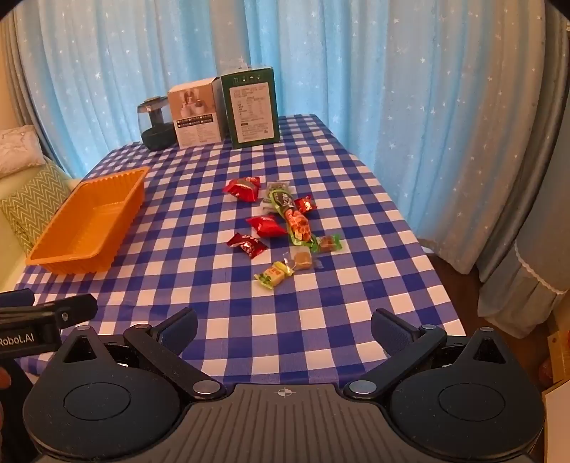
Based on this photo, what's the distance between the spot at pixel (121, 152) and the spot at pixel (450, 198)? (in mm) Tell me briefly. Around 1401 millimetres, point to point.
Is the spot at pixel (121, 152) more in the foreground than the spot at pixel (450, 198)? yes
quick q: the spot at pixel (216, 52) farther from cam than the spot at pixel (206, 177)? yes
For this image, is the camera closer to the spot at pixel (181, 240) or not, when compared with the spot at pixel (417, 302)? no
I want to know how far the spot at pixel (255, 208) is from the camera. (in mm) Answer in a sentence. The depth is 465 millimetres.
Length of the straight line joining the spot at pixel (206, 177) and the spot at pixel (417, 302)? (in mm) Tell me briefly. About 482 millimetres, straight-line.
